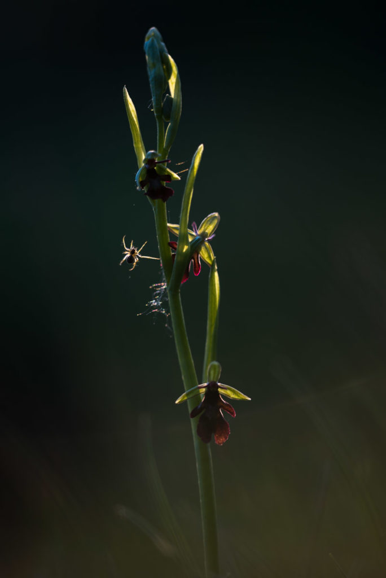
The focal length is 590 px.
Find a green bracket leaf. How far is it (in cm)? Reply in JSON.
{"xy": [184, 224], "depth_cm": 11.4}
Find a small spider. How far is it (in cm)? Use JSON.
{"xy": [134, 254], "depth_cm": 13.8}
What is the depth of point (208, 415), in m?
0.11
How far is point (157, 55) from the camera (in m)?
0.12
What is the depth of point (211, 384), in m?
0.11
